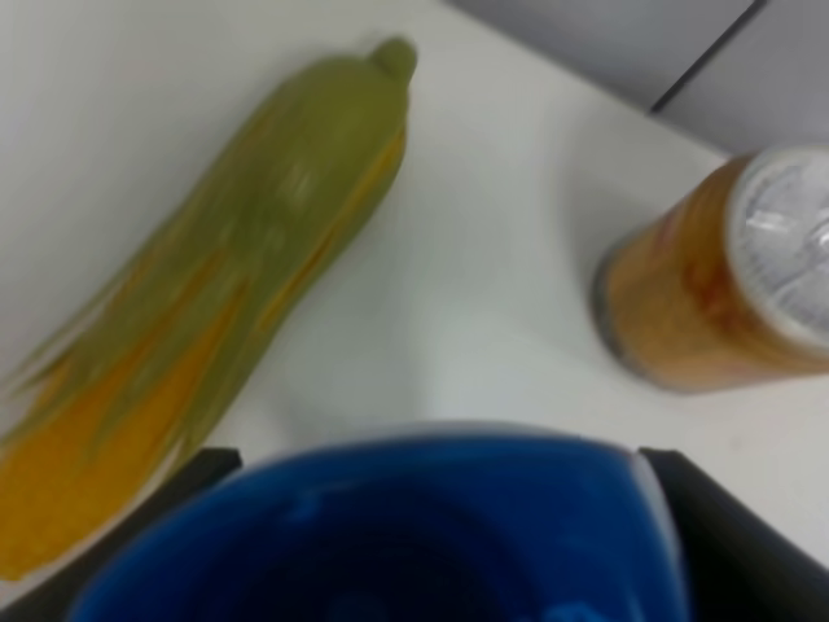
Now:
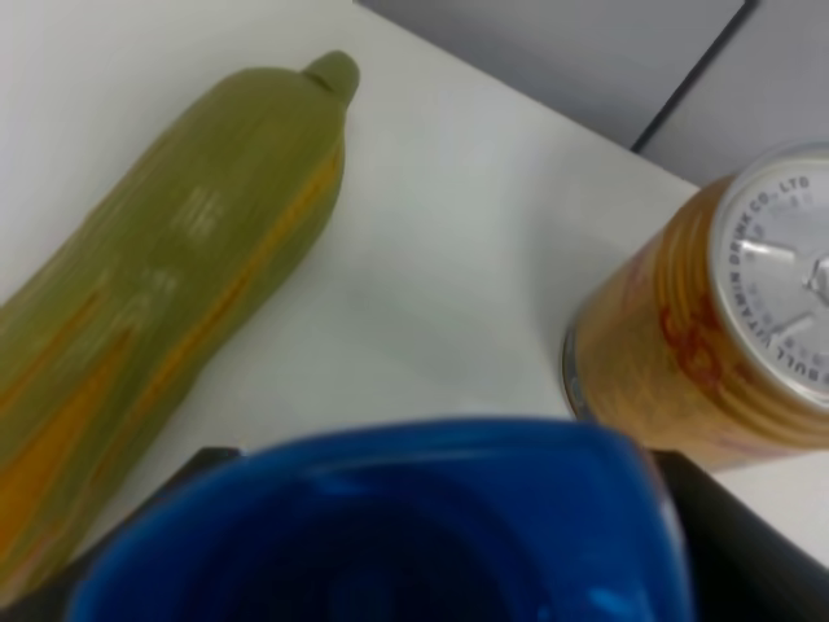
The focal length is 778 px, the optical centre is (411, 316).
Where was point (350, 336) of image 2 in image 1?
[412, 281]
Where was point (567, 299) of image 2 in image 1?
[596, 248]
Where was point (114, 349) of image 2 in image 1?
[235, 297]
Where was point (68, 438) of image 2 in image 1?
[202, 369]
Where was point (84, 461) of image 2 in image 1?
[213, 388]
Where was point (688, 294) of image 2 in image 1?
[709, 254]
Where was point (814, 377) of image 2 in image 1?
[806, 322]
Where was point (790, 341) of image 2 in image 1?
[791, 292]
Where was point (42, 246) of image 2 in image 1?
[147, 204]
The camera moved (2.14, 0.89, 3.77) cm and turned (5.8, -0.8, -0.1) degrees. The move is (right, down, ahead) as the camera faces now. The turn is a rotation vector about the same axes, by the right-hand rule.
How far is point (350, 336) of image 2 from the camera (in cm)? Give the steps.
Match in image 1: (412, 281)
Lens distortion: small
With the camera's turn undone = (412, 281) rotated by (-5.8, 0.8, 0.1) degrees = (423, 360)
Shift in x = 423 − 350 = 73 px
Pixels from centre = 423 − 411 = 12 px
Depth = (focal length × move right − pixels from centre × move ahead) / shift = (778 × 2.14 − 12 × 3.77) / 73 = (1664.92 − 45.24) / 73 = 1619.68 / 73 = 22.2 cm
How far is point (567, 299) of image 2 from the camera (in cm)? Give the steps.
Match in image 1: (596, 248)
Lens distortion: small
With the camera's turn undone = (596, 248) rotated by (-5.8, 0.8, 0.1) degrees = (607, 327)
Shift in x = 607 − 567 = 40 px
Pixels from centre = 607 − 411 = 196 px
Depth = (focal length × move right − pixels from centre × move ahead) / shift = (778 × 2.14 − 196 × 3.77) / 40 = (1664.92 − 738.92) / 40 = 926 / 40 = 23.1 cm
